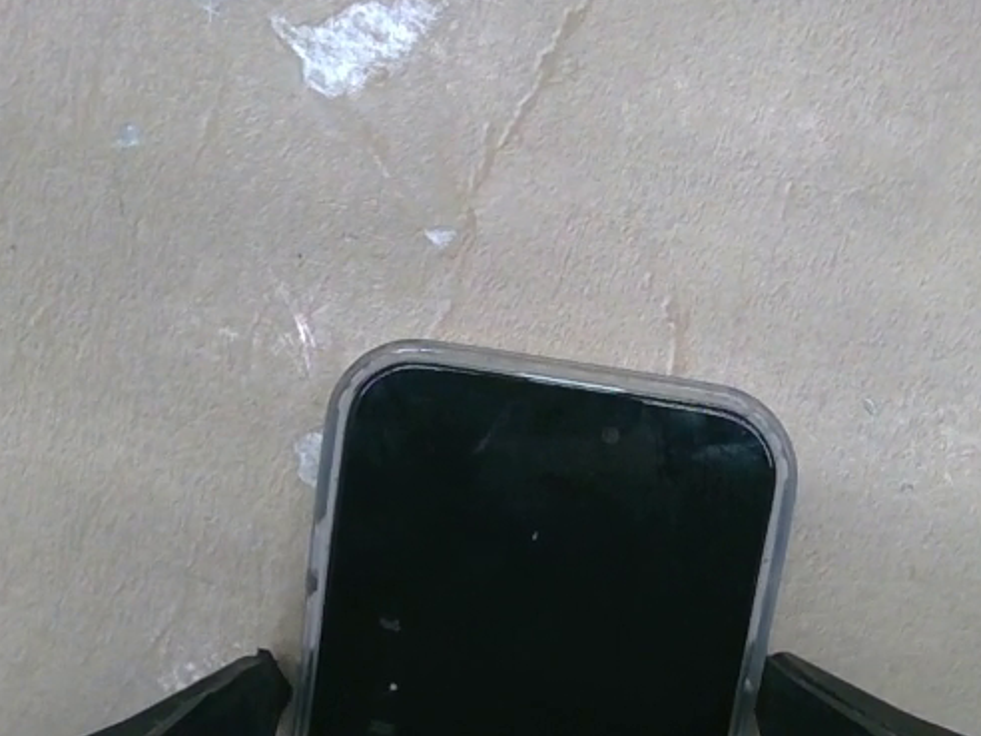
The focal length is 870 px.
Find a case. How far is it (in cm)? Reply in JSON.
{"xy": [399, 354], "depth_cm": 14.2}
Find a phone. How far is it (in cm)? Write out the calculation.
Position in the image: (547, 547)
Opposite edges: (306, 639), (755, 692)
Span in pixels = √((755 − 306)² + (692 − 639)²) = 452 px
Real span ≈ 7.6 cm
Distance = focal length × real span ÷ span in pixels = 870 × 7.6 ÷ 452 = 14.6 cm
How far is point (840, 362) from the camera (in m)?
0.148
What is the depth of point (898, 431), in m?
0.149
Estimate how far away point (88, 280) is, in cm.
14.7
